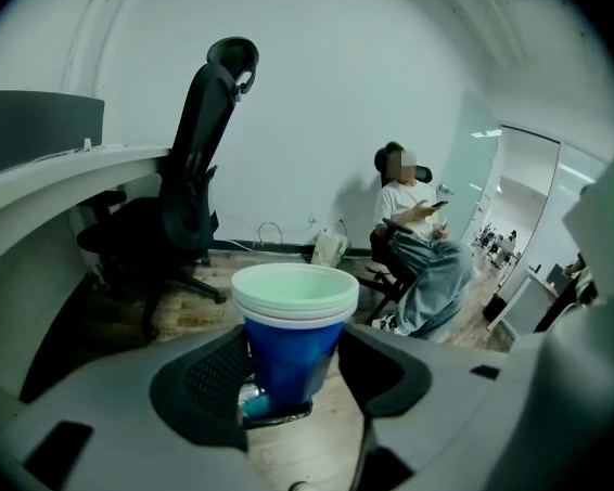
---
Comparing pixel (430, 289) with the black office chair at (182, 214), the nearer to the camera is the black office chair at (182, 214).
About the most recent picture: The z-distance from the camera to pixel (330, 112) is 948 millimetres.
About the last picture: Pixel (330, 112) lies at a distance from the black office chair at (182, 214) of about 1111 millimetres.
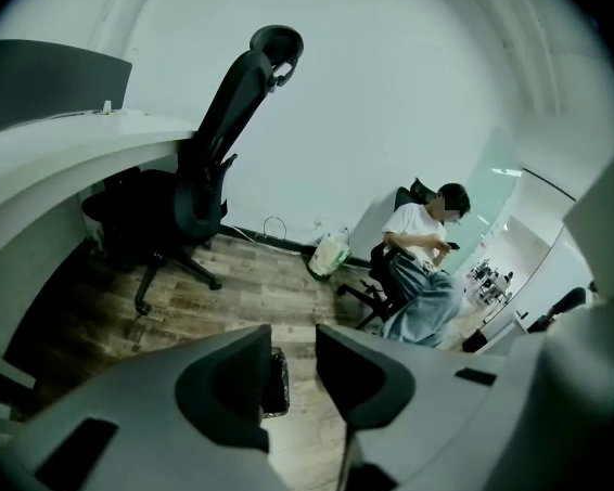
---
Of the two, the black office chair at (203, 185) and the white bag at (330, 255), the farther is the white bag.
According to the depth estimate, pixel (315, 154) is 1023 millimetres from the camera.
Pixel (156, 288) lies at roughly 640 millimetres from the camera.
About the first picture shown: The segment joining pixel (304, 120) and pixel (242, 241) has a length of 989 millimetres.
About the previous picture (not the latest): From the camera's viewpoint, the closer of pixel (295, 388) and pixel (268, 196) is pixel (295, 388).
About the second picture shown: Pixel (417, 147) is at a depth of 1128 millimetres.
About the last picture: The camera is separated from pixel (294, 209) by 1242 millimetres.
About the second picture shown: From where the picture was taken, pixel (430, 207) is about 1007 millimetres away.
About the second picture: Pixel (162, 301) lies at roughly 611 millimetres from the camera.
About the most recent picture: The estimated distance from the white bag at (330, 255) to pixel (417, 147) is 1164 millimetres.
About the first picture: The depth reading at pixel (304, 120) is 932 millimetres.
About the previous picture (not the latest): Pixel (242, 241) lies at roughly 1245 millimetres from the camera.
